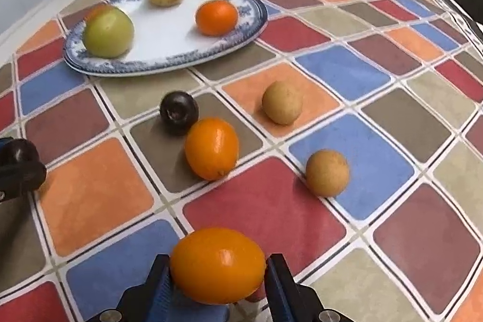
Is the brown round fruit at (326, 170) lost if only the right half of the frame is kept?
Answer:
No
If the orange at (215, 264) were stacked directly on top of the brown round fruit at (326, 170), which way would the orange at (215, 264) have to shift sideways in the image: right or left?
Answer:
Right
With +z pointing forward from the camera, does the brown round fruit at (326, 170) have the lesser z coordinate compared with the orange at (215, 264)?
Answer:
No
